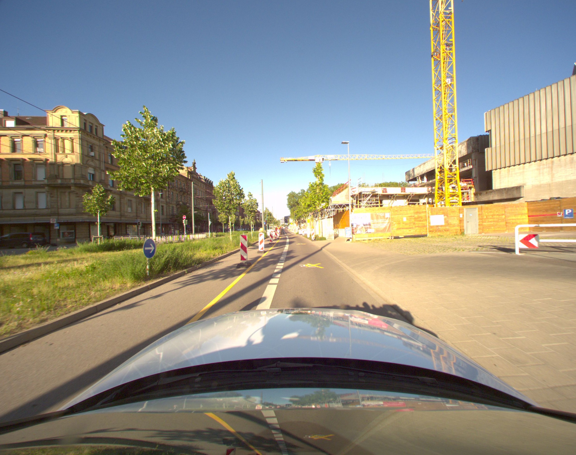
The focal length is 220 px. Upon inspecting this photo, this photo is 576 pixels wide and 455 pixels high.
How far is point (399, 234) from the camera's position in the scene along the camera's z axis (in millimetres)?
18117

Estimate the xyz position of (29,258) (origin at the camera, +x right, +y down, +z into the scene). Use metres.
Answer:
(-15.87, 1.94, 13.03)

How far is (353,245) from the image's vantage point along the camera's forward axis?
15.1 meters

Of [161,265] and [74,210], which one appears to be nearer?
[161,265]

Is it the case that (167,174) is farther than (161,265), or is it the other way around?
(167,174)

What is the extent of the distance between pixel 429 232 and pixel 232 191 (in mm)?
16759

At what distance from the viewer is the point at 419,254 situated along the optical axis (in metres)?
9.44

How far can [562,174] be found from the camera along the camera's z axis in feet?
84.4

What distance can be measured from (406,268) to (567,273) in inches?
131

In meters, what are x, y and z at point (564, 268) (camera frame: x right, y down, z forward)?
(6.92, 1.07, 5.47)

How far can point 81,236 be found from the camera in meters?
30.8

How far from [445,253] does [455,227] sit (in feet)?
39.0

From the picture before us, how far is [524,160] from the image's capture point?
28.7 metres

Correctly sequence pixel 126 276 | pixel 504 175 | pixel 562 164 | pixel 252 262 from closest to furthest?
pixel 126 276 < pixel 252 262 < pixel 562 164 < pixel 504 175

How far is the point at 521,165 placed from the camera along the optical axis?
2906 centimetres

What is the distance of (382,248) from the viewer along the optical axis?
12.5 m

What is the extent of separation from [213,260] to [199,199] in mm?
72408

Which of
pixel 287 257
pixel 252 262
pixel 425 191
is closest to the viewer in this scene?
pixel 252 262

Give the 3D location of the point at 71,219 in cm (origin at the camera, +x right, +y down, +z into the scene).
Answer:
(-3148, -97, 3079)

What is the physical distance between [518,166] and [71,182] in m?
61.4

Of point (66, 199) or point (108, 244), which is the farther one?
point (66, 199)

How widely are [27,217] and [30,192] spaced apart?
3.56 metres

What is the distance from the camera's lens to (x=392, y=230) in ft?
59.6
